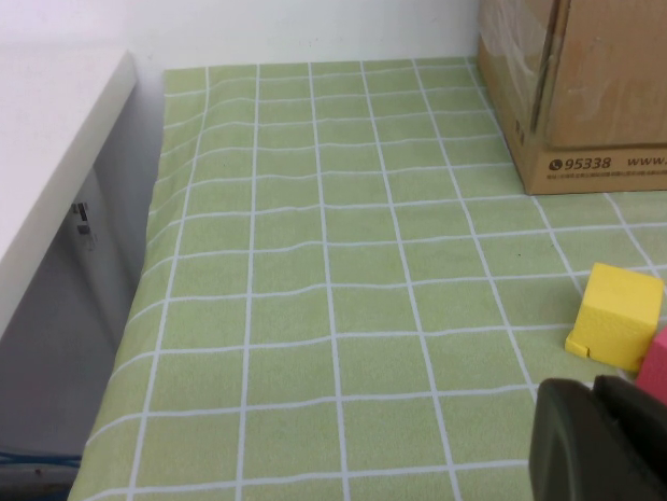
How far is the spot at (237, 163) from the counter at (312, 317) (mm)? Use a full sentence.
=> The distance separating the spot at (237, 163) and the counter at (312, 317) is roughly 182 millimetres.
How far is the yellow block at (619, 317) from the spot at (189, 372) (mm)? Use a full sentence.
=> The distance separating the yellow block at (619, 317) and the spot at (189, 372) is roughly 223 millimetres.
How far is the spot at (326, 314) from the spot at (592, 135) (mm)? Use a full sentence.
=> The distance separating the spot at (326, 314) and the spot at (592, 135) is roughly 206 millimetres.
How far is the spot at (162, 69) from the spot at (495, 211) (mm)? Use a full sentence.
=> The distance separating the spot at (162, 69) and the spot at (495, 211) is roughly 368 millimetres.
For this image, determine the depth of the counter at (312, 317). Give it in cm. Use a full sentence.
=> Along the camera's viewing axis, the counter at (312, 317) is 37.9 centimetres out.
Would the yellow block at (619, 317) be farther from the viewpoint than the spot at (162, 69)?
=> nope
